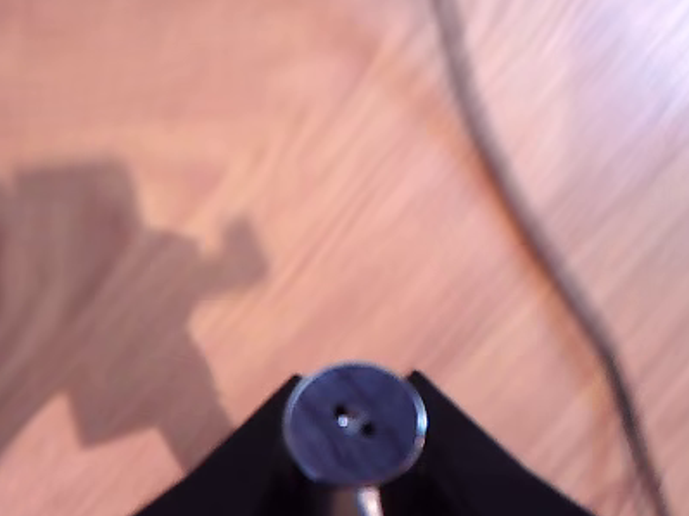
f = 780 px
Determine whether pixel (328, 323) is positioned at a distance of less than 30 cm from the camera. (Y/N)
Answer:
Y
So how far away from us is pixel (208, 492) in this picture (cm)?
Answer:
9.2 cm
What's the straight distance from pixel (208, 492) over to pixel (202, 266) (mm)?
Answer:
104 mm
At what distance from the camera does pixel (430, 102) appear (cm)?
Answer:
23.2 cm
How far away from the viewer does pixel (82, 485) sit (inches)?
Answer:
6.9 in
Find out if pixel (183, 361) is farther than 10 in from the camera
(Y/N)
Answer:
N
